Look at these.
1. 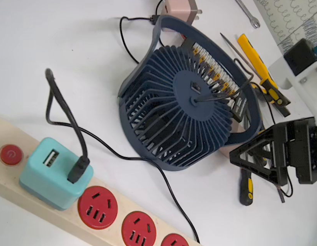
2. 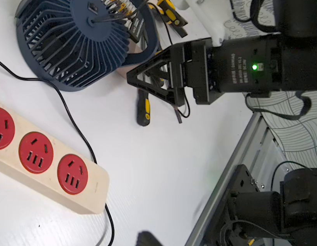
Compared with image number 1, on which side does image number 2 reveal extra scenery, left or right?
right
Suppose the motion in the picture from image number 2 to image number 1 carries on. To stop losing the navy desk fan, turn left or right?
right
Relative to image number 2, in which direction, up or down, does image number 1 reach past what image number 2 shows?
up
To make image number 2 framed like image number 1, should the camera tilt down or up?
up
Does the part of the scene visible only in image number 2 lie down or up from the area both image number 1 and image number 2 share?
down
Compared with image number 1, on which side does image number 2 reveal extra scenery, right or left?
right
